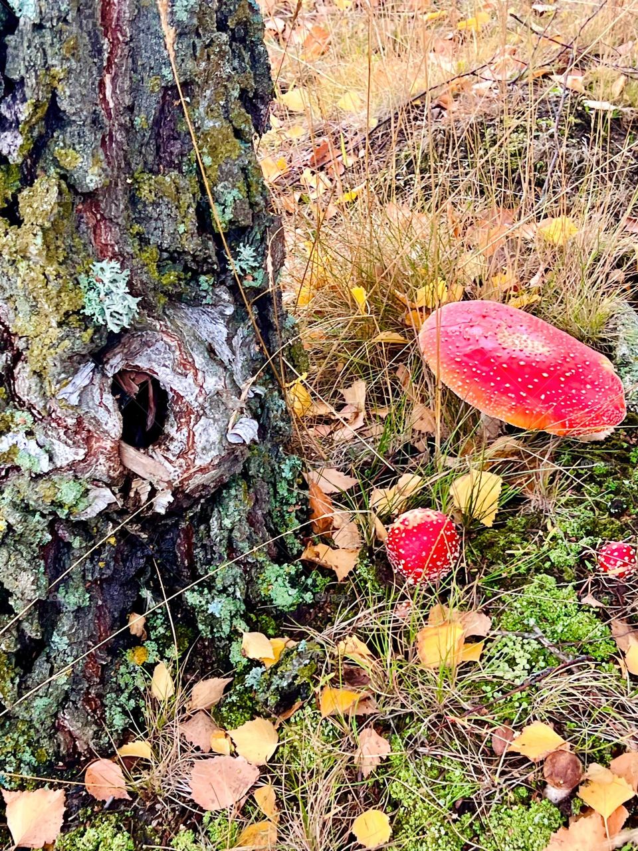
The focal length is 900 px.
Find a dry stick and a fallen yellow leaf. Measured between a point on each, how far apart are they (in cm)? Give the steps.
Dry stick: at (526, 685), depth: about 63.5 cm
Fallen yellow leaf: at (395, 494), depth: about 72.3 cm
Gap in the image plane: about 15.2 cm
Depth gap = 72.3 - 63.5 = 8.8 cm
Total distance = sqrt(gap in the image plane^2 + depth gap^2) = sqrt(15.2^2 + 8.8^2) = 17.6 cm
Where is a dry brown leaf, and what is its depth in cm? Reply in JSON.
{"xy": [221, 781], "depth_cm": 61.2}
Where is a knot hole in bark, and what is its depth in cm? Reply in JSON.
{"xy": [140, 407], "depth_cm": 63.8}
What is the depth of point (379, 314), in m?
0.863
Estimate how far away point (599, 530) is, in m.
0.725
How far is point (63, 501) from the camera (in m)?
0.589
